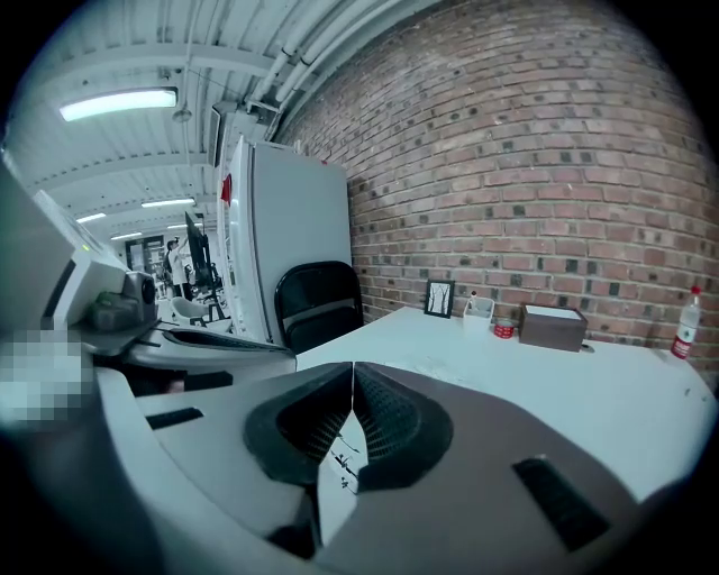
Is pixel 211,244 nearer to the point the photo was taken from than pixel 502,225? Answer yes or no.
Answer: No.
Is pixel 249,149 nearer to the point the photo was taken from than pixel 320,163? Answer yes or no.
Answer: Yes.
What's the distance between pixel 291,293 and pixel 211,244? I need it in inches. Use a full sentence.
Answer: The 3D distance between pixel 291,293 and pixel 211,244 comes to 152.4 inches.
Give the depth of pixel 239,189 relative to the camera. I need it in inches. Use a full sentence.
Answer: The distance from the camera to pixel 239,189 is 20.3 inches.
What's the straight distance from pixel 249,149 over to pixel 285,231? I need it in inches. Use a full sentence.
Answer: The vector from pixel 249,149 to pixel 285,231 has a length of 14.8 inches.
